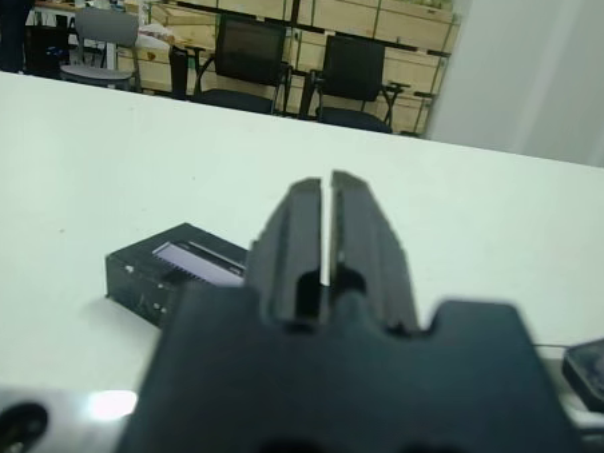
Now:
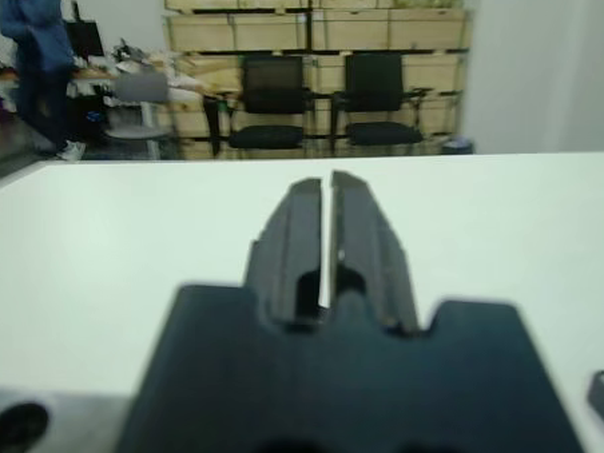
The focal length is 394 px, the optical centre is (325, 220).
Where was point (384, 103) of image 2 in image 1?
[359, 92]
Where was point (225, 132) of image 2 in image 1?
[190, 91]
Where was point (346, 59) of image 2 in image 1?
[328, 39]
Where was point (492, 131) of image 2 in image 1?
[460, 134]
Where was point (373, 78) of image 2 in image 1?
[353, 64]
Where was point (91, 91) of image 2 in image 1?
[54, 23]
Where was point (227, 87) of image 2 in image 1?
[201, 44]
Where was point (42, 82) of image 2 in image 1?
[0, 2]
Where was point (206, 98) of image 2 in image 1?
[175, 50]
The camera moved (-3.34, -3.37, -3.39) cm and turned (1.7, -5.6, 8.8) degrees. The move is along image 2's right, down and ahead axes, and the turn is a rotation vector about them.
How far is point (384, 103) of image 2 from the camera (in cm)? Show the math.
In image 1: (359, 92)
Lens distortion: small
With the camera's turn undone = (359, 92) rotated by (-1.7, 5.6, -8.8) degrees = (378, 97)
Shift in x = 378 − 384 = -6 px, too small to triangulate
Depth ≈ 257.5 cm
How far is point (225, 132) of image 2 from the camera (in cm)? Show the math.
In image 1: (190, 91)
Lens distortion: small
With the camera's turn undone = (190, 91) rotated by (-1.7, 5.6, -8.8) degrees = (216, 126)
Shift in x = 216 − 225 = -9 px, too small to triangulate
Depth ≈ 247.1 cm
